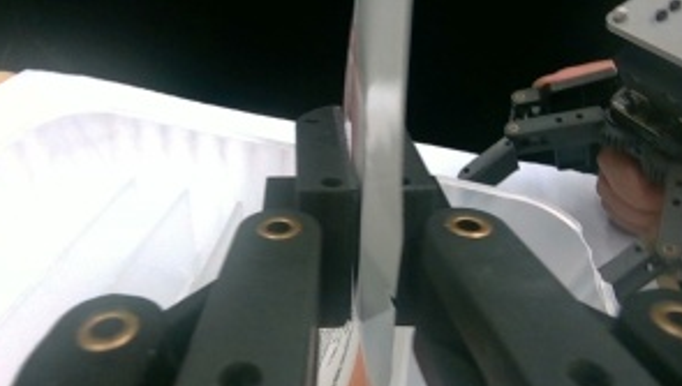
Where in the image do you see any container, and how far from the camera (in meters)?
<54, 211>, 0.226 m
Could you estimate how far the spot at <102, 45> is from the camera, in meters?
1.130 m.
Let me know the depth of the spot at <100, 156>. (Unit: meters)
0.238 m.
